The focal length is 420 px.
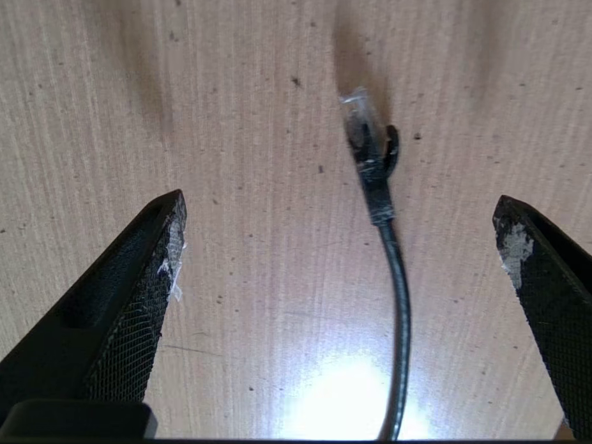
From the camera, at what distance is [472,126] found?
5.24 inches

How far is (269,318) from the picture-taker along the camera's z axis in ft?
0.56

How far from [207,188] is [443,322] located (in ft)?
0.36

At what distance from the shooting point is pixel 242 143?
14.2cm

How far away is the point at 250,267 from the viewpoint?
0.528 feet

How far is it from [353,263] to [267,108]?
2.59 inches

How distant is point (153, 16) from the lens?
0.13 metres

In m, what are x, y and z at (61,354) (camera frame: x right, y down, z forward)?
(-0.039, 0.022, 0.069)

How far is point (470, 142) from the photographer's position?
0.444ft

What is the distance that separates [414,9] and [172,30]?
7.3 centimetres

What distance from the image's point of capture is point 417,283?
160 mm

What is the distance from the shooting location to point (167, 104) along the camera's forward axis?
0.14 m

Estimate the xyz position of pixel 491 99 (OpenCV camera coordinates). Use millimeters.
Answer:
(62, -39, 130)

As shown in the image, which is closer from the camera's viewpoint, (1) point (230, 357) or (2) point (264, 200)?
(2) point (264, 200)

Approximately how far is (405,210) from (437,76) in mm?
45

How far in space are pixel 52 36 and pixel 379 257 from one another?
0.430 feet

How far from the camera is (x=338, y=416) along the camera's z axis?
7.58 inches

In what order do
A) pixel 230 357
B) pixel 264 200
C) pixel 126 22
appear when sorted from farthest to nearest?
pixel 230 357
pixel 264 200
pixel 126 22

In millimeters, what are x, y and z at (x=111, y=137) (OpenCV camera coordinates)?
(-63, -29, 142)

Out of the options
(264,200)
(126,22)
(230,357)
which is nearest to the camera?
(126,22)

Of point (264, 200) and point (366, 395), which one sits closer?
point (264, 200)

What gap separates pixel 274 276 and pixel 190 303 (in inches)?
1.44
